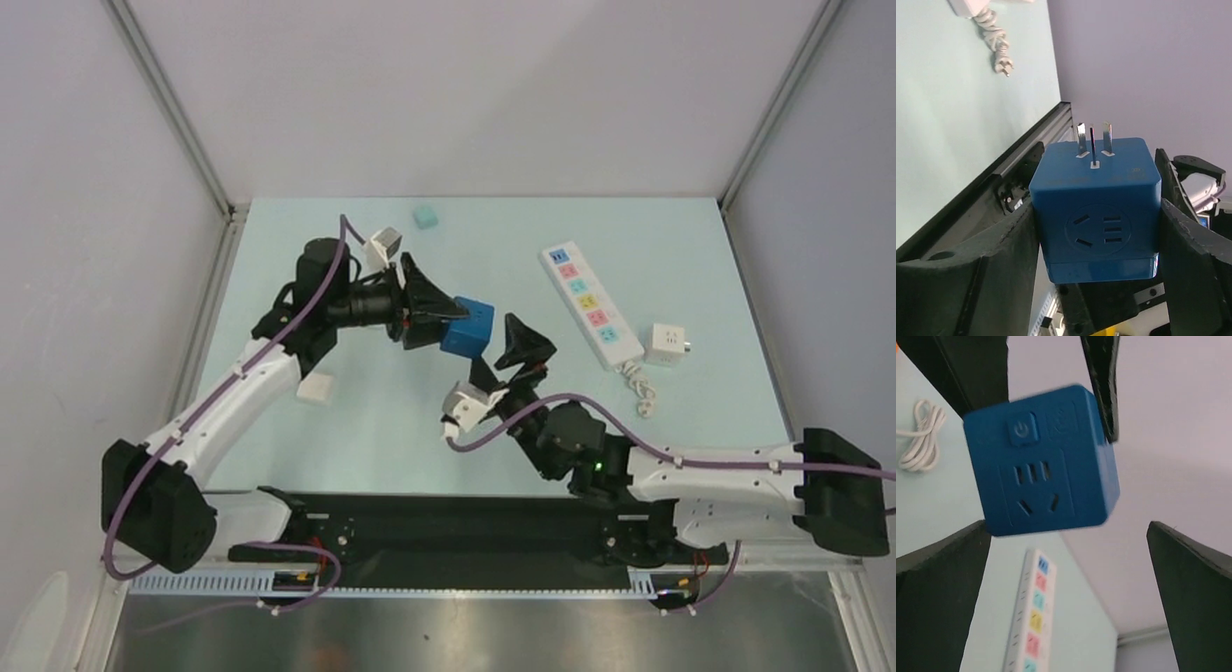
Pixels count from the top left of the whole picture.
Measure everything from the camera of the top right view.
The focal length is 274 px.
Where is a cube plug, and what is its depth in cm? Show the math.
Pixel: (1096, 210)
Endpoints: (1037, 213), (1159, 206)
Apparent span = √((1159 − 1037)² + (213 − 206)²) = 122 px
Physical span ≈ 5.7 cm
Depth = focal length × physical span / apparent span = 274 × 5.7 / 122 = 12.8 cm
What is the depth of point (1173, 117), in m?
0.779
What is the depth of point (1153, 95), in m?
0.755
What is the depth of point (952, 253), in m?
0.077
